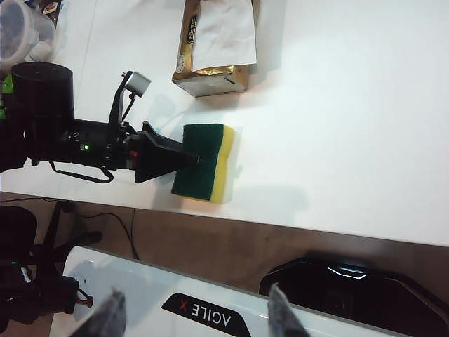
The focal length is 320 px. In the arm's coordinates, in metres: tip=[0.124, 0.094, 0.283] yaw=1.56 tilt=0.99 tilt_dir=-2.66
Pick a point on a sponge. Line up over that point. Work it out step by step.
Sponge: at (201, 182)
Where the gripper would land: (439, 266)
Gap right in the image ≈ -0.201 m
Gap up in the image ≈ 0.104 m
Image right, in the arm's axes = (cos(yaw), sin(yaw)) = (cos(1.56), sin(1.56)) = (0.011, 1.000)
Image up, in the arm's axes = (-sin(yaw), cos(yaw)) = (-1.000, 0.011)
Move = gap right · image right + gap up · image up = -0.201 · (0.011, 1.000) + 0.104 · (-1.000, 0.011) = (-0.106, -0.200) m
New position = tip + move = (0.124, 0.094) + (-0.106, -0.200) = (0.018, -0.106) m
Distance to move = √((-0.106)² + (-0.200)²) = 0.226 m
Lined up before moving (within 0.02 m)? 0.226 ≥ 0.02, so no
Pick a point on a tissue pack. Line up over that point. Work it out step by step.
Tissue pack: at (223, 78)
Where the gripper would land: (439, 266)
Gap right in the image ≈ -0.159 m
Gap up in the image ≈ 0.233 m
Image right, in the arm's axes = (cos(yaw), sin(yaw)) = (cos(1.56), sin(1.56)) = (0.011, 1.000)
Image up, in the arm's axes = (-sin(yaw), cos(yaw)) = (-1.000, 0.011)
Move = gap right · image right + gap up · image up = -0.159 · (0.011, 1.000) + 0.233 · (-1.000, 0.011) = (-0.235, -0.156) m
New position = tip + move = (0.124, 0.094) + (-0.235, -0.156) = (-0.111, -0.062) m
Distance to move = √((-0.235)² + (-0.156)²) = 0.282 m
Lined up before moving (within 0.02 m)? 0.282 ≥ 0.02, so no
